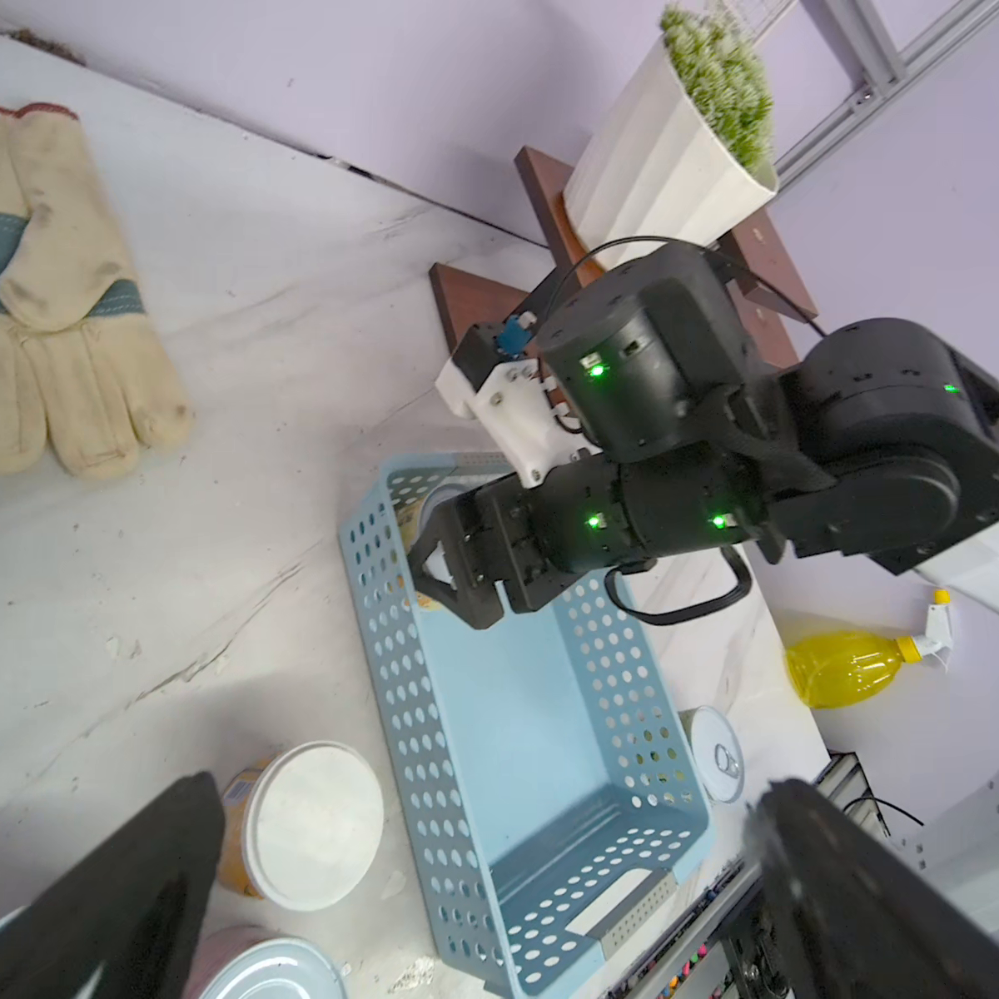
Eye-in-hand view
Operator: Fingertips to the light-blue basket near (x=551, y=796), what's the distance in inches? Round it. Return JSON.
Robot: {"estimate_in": 15}
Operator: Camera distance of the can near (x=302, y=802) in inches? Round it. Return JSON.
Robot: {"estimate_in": 10}
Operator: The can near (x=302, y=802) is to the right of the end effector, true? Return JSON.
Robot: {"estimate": false}
